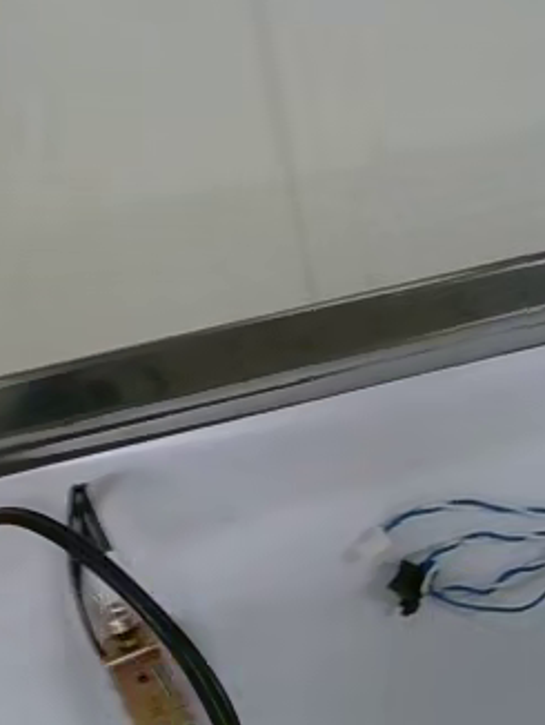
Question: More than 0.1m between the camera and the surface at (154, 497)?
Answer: Yes.

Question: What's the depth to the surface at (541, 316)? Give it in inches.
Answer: 8.1in.

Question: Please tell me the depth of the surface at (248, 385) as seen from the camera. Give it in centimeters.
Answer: 18.6cm.

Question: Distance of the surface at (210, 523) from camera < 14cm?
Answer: No.

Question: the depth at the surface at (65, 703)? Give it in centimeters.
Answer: 20.3cm.

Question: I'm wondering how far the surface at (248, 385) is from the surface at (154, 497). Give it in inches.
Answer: 1.6in.

